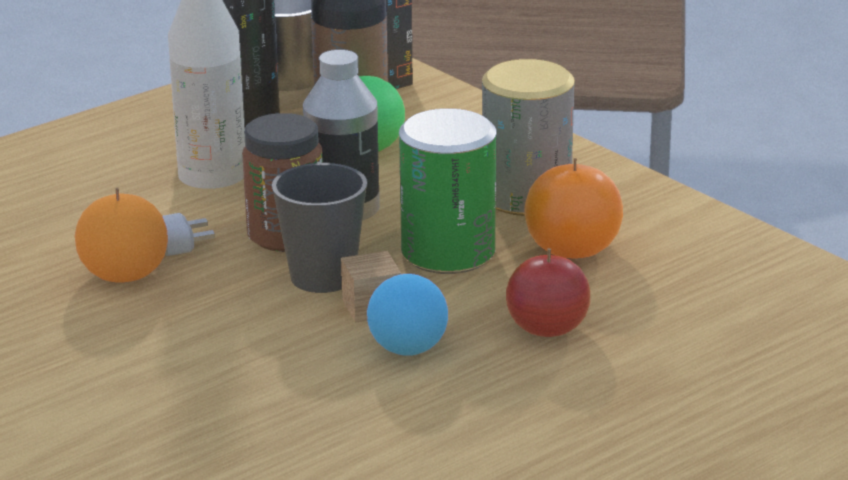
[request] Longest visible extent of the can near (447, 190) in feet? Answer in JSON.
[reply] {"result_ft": 0.4}
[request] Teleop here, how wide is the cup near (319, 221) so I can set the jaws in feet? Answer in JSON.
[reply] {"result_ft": 0.2}
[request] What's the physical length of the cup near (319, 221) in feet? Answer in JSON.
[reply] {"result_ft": 0.3}
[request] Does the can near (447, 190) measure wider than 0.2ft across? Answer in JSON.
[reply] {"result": true}
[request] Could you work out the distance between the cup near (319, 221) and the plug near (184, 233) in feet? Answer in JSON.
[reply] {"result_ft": 0.5}
